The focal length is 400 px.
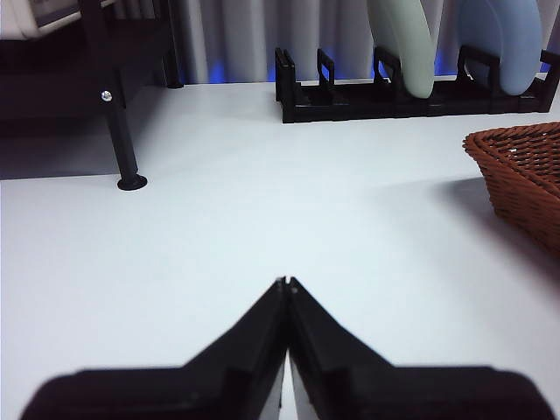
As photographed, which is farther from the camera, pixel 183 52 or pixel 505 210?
pixel 183 52

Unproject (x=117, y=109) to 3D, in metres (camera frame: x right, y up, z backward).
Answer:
(-0.155, 0.092, -0.366)

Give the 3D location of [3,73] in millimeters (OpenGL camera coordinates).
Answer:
(-234, 113, -329)

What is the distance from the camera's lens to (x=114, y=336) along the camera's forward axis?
25.3 centimetres

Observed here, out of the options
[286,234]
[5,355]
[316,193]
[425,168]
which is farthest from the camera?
[425,168]

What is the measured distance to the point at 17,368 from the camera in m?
0.234

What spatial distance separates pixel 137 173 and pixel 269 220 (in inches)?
6.81

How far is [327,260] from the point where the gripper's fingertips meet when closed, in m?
0.185

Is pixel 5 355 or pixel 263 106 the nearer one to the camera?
pixel 5 355

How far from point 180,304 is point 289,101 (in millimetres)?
365

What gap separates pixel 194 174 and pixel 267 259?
0.168 meters

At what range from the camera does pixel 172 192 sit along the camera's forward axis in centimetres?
40.5

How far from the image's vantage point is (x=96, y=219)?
36.3 cm

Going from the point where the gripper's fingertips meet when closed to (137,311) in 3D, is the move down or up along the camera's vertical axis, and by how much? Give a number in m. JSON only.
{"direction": "down", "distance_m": 0.041}

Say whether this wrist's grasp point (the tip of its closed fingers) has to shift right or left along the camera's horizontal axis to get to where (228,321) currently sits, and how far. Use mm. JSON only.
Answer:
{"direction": "left", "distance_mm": 38}

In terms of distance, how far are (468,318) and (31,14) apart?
0.418 meters

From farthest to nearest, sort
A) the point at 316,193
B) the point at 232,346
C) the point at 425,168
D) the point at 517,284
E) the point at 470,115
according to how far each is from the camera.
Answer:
the point at 470,115
the point at 425,168
the point at 316,193
the point at 517,284
the point at 232,346

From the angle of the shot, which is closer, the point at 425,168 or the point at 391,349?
the point at 391,349

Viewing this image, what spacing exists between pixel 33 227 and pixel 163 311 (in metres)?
0.170

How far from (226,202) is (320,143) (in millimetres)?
178

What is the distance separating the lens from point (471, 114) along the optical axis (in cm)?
59.5

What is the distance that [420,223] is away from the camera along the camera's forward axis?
358 mm

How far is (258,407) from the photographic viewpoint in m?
0.080

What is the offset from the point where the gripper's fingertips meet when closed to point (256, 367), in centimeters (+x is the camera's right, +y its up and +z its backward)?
(-0.6, -0.4, 5.5)

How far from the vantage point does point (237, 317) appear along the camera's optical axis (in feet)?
0.874

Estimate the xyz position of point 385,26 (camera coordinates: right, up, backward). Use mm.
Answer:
(136, 254, -552)

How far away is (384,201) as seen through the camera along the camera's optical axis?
15.32 inches
